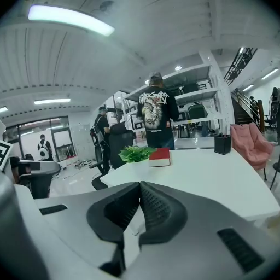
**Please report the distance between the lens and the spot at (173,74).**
Roughly 114.0 cm.

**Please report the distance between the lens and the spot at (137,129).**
Roughly 188.2 cm.

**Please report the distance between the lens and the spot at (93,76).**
Roughly 192.3 cm.

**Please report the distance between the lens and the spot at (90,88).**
Roughly 248.9 cm.

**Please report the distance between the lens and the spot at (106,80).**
Roughly 230.9 cm.

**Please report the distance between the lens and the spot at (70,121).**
Roughly 344.8 cm.

